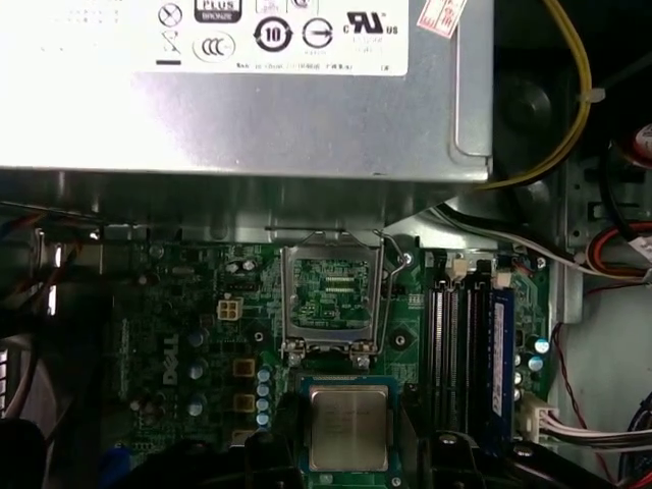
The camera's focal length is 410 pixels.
Please report the distance between the lens and the green motherboard at (193, 346). Roughly is fine. (Use "missing" if it's out of view.) Answer: About 21 centimeters
How far into the scene is the surface at (483, 87), counting from the camera? Roughly is fine. Answer: About 7 centimeters
How much distance separates the camera from the cpu? Roughly is fine. (Use "missing" if it's out of view.) Answer: About 15 centimeters
